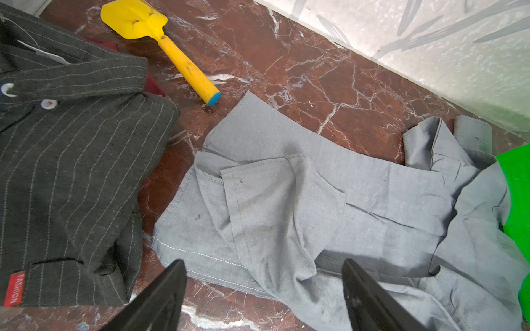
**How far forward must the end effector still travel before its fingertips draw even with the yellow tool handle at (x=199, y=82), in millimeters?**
215 mm

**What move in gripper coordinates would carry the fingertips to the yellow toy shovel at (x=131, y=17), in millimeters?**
176 mm left, 142 mm up and 250 mm forward

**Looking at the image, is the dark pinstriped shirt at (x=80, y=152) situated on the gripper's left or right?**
left

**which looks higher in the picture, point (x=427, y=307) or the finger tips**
the finger tips

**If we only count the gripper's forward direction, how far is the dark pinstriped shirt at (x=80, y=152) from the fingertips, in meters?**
0.083 m

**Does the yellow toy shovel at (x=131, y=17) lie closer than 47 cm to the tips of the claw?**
yes

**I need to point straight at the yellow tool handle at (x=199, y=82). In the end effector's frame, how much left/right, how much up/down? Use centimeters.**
8.5 cm left and 6.9 cm up

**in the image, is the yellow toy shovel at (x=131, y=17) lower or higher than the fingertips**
higher

